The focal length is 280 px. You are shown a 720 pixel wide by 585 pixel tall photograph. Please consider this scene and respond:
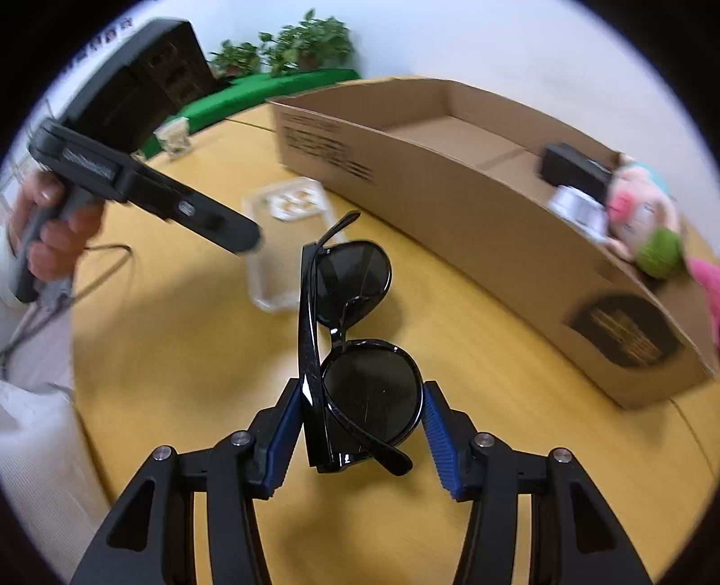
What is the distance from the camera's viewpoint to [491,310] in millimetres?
184

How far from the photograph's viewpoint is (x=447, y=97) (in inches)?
13.93

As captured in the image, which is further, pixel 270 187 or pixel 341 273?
pixel 270 187

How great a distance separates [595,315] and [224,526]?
18.7cm

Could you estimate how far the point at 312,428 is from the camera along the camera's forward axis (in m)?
0.11

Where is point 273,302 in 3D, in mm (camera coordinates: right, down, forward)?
(-62, -6, 187)

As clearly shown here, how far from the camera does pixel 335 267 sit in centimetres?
14.7

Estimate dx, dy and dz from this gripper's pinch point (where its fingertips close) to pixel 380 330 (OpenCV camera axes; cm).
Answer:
(0.9, -2.4, 4.8)

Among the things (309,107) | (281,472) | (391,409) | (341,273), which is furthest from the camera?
(309,107)

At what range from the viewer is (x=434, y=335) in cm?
17.4

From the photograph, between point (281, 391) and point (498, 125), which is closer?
point (281, 391)

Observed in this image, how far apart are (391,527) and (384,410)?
2.67 inches

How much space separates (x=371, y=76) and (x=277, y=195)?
1118 mm

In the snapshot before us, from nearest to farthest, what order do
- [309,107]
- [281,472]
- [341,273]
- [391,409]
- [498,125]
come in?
1. [281,472]
2. [391,409]
3. [341,273]
4. [309,107]
5. [498,125]

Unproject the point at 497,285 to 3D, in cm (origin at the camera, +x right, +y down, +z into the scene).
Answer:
(9.2, -1.7, 17.5)

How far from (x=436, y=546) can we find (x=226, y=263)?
25.2 cm

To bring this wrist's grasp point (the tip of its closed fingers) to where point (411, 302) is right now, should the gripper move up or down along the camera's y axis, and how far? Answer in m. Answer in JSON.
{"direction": "up", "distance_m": 0.042}

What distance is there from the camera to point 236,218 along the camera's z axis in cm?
12.9

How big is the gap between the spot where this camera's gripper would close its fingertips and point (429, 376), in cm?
4.8

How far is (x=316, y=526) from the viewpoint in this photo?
0.11 meters

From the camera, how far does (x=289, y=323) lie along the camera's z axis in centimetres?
18.2

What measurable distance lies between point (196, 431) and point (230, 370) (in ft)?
0.15

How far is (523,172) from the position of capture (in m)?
0.30

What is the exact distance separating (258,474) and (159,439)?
13.1 centimetres

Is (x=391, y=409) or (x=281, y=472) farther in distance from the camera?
(x=391, y=409)

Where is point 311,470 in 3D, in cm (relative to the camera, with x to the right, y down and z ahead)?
(-2.8, 8.5, 12.9)

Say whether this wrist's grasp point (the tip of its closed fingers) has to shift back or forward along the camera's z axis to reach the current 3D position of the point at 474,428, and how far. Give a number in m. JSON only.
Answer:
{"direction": "back", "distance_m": 0.045}
